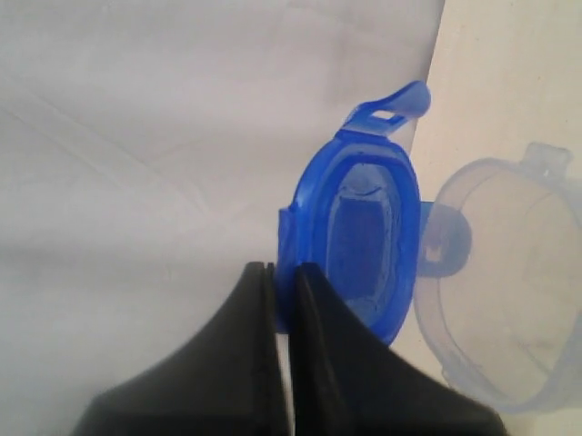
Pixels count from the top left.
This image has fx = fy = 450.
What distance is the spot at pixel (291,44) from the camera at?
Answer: 47.5 cm.
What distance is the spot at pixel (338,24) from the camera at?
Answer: 48.2 cm.
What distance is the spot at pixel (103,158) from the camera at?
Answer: 45.4 cm.
